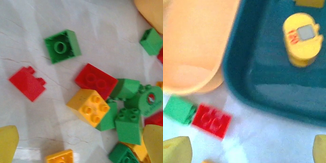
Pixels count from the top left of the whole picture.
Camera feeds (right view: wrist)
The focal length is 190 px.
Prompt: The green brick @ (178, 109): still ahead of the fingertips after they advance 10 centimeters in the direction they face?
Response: Yes

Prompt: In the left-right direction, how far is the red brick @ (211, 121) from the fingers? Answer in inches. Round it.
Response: Maybe 2 inches left.

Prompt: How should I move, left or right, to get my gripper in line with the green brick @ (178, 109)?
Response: Left.

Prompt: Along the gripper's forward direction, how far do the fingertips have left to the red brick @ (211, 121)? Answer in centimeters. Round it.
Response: About 12 centimeters.

